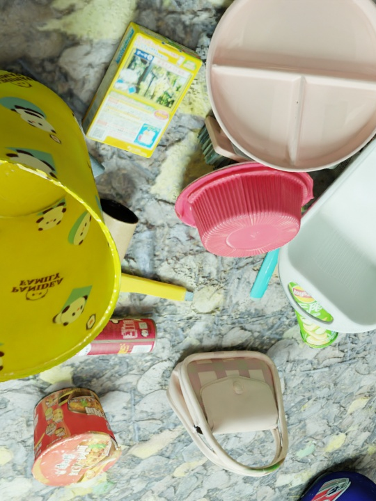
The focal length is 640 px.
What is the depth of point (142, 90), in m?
0.723
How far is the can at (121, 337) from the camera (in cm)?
97.2
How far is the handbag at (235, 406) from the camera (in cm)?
109.2
